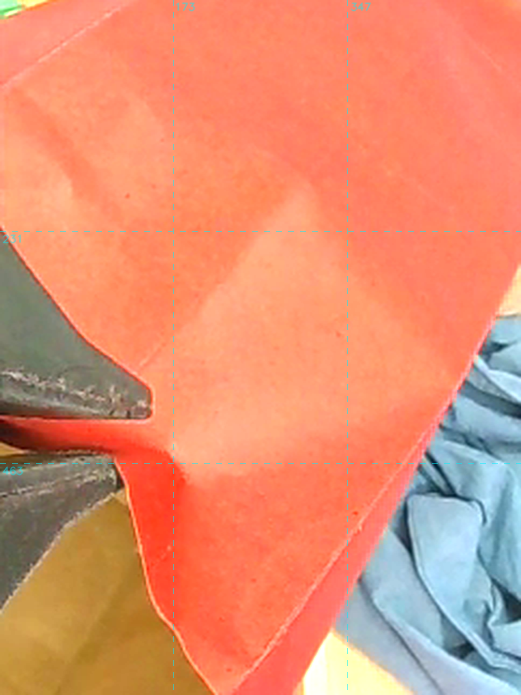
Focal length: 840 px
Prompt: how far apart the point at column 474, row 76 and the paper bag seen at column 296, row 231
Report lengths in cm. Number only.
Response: 10.8

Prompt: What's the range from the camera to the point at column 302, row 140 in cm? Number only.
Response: 22.0

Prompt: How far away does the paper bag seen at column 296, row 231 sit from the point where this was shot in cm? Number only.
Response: 20.6

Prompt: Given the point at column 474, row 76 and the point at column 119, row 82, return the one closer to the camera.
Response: point at column 119, row 82

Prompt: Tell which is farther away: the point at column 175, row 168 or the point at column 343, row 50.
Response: point at column 343, row 50

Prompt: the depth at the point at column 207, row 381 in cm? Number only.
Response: 17.6

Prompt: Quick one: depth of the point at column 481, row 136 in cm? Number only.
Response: 26.3

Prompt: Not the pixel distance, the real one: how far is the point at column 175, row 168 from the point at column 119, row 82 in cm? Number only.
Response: 2.4

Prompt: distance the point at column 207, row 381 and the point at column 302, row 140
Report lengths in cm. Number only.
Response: 7.7

